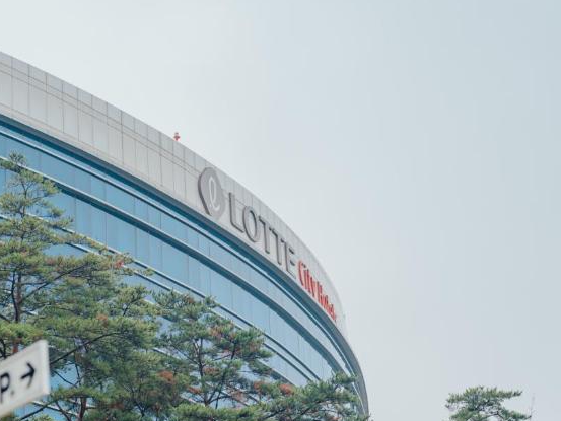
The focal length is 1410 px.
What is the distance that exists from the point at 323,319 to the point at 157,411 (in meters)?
32.9

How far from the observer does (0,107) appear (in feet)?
139

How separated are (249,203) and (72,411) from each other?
2325cm

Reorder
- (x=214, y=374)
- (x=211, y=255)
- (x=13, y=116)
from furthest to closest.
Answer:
(x=211, y=255), (x=13, y=116), (x=214, y=374)

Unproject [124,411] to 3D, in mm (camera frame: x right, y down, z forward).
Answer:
(-3202, 4122, 28751)

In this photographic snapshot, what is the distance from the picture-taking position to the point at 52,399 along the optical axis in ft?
93.1

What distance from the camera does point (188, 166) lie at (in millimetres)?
50819

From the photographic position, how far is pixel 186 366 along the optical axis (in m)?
31.6

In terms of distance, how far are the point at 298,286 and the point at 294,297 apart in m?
0.57

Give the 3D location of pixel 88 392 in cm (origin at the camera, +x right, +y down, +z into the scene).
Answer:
(-379, 359, 2770)

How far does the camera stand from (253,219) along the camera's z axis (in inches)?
2170

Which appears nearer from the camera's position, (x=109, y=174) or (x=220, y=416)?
(x=220, y=416)

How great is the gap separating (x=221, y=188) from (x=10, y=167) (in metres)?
22.8

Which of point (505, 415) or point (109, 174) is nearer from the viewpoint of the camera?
point (505, 415)

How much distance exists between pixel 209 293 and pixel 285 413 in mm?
17749

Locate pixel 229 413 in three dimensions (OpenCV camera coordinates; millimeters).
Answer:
(-1120, 4491, 31124)

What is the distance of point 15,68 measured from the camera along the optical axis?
43.8 meters

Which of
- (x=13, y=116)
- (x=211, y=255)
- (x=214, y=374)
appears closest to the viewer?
(x=214, y=374)

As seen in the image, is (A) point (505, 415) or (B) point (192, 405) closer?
(B) point (192, 405)

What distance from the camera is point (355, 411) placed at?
36.8 metres

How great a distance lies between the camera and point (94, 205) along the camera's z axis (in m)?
45.3

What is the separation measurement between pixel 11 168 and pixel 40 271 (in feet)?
11.9

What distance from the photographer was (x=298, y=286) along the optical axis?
58380mm
